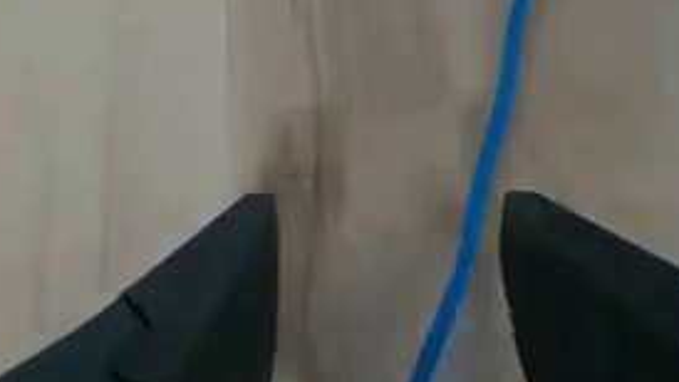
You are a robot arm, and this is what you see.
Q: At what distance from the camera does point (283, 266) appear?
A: 12.6 centimetres.
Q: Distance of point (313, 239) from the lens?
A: 12.8 centimetres.
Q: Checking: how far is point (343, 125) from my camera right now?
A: 13.7 centimetres.
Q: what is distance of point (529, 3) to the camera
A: 14.9 centimetres.
